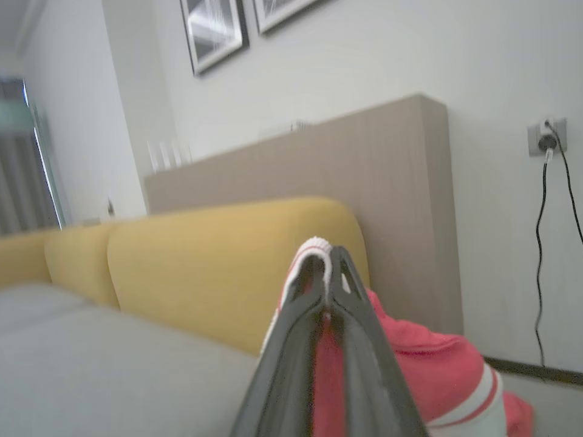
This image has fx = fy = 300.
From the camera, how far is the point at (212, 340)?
78.2 cm
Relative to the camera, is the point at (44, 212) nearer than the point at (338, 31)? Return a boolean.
false
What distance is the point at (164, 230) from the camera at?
96.2 cm
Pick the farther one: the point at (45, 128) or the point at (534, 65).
the point at (45, 128)
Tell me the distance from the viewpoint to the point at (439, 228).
75.0 cm
